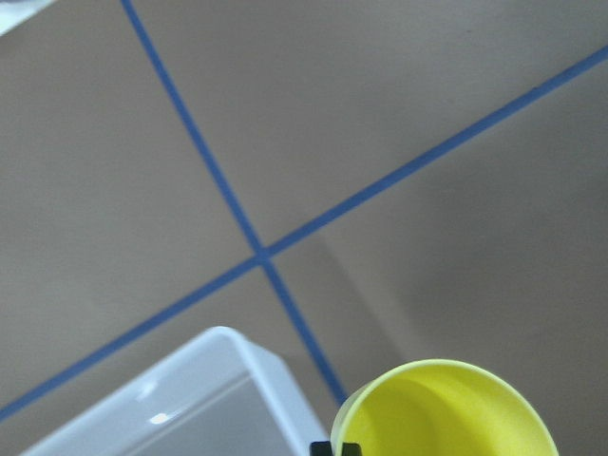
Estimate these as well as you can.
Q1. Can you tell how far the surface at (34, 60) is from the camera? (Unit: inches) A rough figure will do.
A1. Roughly 19 in.

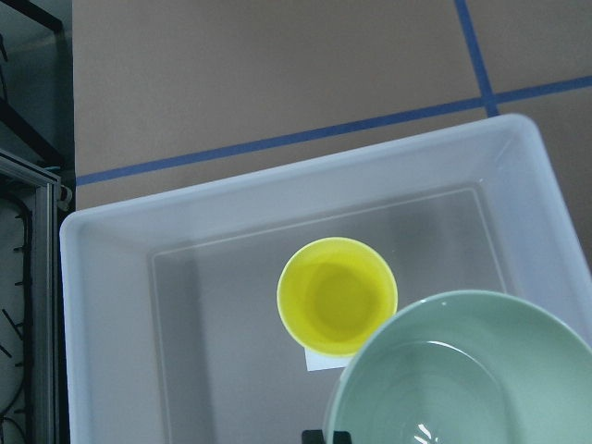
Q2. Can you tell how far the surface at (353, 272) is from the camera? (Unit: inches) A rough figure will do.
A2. Roughly 14 in.

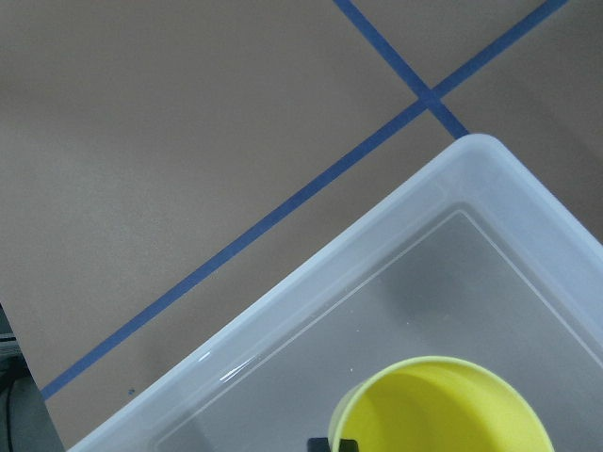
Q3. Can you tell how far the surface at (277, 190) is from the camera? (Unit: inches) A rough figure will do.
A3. Roughly 13 in.

